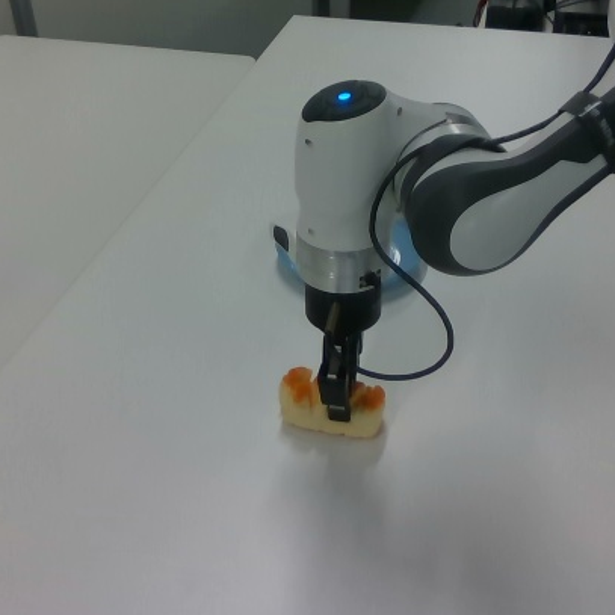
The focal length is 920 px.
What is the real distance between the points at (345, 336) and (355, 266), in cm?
8.5
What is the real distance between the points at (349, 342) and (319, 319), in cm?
4.4
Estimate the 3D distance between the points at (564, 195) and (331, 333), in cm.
25.4
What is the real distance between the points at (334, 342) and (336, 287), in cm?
7.0
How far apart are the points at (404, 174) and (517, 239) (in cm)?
11.0
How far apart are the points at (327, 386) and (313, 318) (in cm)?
6.5
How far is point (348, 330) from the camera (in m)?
0.858
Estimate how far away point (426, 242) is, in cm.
72.1
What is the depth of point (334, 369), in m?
0.868
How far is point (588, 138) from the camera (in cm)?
68.7
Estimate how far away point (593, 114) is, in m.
0.684
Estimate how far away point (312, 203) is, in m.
0.782
